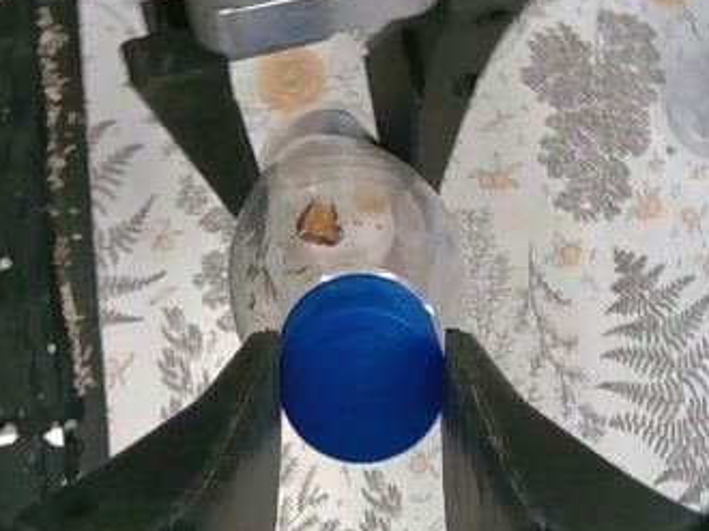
Measure the gap from the fingertips to the blue cap. (Unit: cm) Use a full sentence.
=> The straight-line distance between the gripper tips and the blue cap is 0.9 centimetres.
